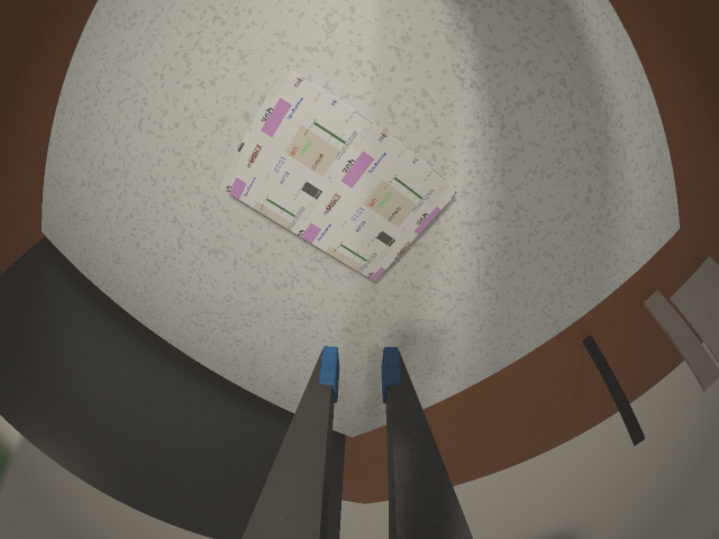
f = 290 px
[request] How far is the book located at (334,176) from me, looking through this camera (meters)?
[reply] 0.272m
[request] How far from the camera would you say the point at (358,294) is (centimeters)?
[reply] 39.0cm
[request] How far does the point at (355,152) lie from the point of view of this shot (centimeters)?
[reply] 25.8cm
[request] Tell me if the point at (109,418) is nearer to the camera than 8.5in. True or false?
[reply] False
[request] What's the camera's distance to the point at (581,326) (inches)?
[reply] 56.0in
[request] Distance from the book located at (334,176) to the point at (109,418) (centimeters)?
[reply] 54.8cm
